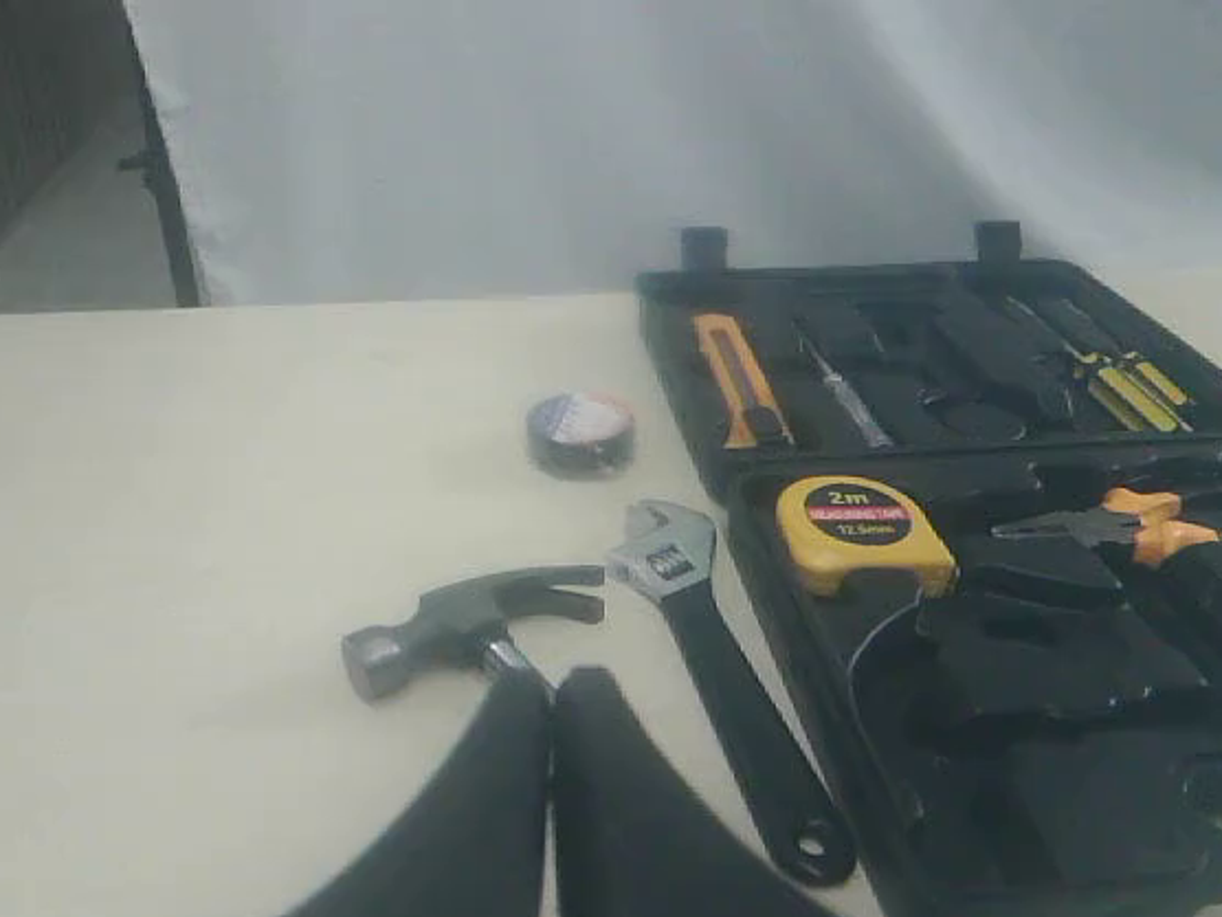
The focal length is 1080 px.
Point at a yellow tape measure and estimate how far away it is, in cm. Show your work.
Pixel: (842, 526)
Opposite edges: (785, 535), (937, 535)
Span in the image = 937 - 785 = 152 px
True span: about 5.7 cm
Depth = focal length * true span / span in the image = 1080 * 5.7 / 152 = 40.5 cm
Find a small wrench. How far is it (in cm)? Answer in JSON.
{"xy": [662, 559], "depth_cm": 43.5}
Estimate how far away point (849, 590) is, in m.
0.380
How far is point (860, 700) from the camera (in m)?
0.352
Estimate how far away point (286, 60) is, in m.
0.890
